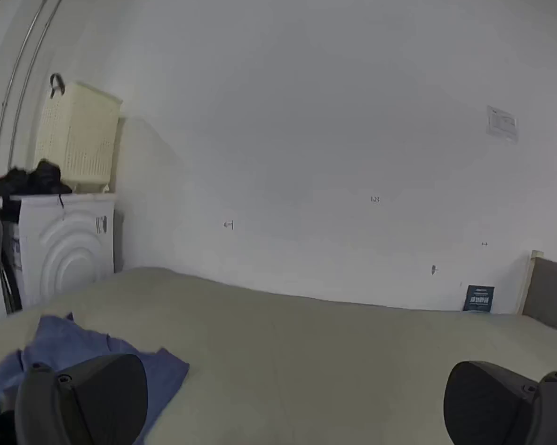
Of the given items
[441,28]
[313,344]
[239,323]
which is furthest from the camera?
[441,28]

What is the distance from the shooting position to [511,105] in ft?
3.135

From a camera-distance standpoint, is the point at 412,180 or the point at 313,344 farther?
the point at 412,180

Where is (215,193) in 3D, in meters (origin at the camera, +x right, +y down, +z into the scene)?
(-0.294, -0.136, 1.214)

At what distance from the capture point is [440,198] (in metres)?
1.061

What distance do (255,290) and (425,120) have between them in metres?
1.122

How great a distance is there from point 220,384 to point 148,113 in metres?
1.328

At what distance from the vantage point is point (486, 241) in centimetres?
103.0

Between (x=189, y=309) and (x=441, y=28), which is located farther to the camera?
(x=441, y=28)

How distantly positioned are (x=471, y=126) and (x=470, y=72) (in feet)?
1.026

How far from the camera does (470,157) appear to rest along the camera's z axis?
102.3 centimetres

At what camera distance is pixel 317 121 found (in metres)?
1.125

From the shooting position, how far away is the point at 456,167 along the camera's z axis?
103.9 cm

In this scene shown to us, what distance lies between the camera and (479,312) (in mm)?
967

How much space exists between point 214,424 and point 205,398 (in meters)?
0.072

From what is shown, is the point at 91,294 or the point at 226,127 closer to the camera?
the point at 91,294

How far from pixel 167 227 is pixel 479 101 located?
1.697 meters

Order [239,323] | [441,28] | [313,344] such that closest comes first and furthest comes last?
[313,344]
[239,323]
[441,28]

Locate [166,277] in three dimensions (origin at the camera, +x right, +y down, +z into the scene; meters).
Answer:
(-0.504, 0.242, 1.111)

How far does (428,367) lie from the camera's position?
57.0 centimetres

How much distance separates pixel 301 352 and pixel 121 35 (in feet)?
6.563

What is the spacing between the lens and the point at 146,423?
0.339 metres

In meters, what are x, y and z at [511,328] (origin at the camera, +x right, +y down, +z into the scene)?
(0.962, 0.435, 0.760)
